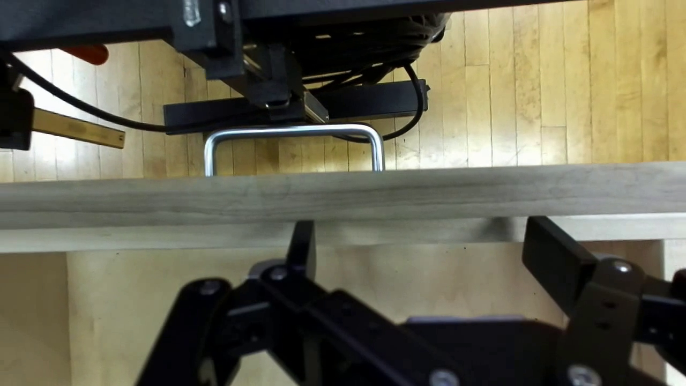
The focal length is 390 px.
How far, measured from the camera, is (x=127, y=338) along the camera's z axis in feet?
0.908

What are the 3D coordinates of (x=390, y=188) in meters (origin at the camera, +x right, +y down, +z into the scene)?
(0.018, 0.000, 0.158)

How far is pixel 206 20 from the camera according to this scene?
0.459 feet

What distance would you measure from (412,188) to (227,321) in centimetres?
8.7

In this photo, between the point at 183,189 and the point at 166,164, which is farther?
the point at 166,164

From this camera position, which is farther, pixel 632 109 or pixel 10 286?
pixel 632 109

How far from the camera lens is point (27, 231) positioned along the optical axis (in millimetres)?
182

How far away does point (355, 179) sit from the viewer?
0.158 metres

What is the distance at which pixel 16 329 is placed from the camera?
0.243 meters

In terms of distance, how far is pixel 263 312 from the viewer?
4.17 inches

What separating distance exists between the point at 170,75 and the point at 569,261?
105.2cm

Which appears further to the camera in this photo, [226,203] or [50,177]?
[50,177]

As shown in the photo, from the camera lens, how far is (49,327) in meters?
0.264

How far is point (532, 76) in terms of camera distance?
0.932m

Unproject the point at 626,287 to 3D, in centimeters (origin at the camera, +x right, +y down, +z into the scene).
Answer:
(7.2, 2.5, 10.1)

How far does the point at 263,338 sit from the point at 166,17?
0.159 meters

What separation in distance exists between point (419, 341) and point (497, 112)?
95.0 centimetres

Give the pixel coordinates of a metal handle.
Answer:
[295, 130]
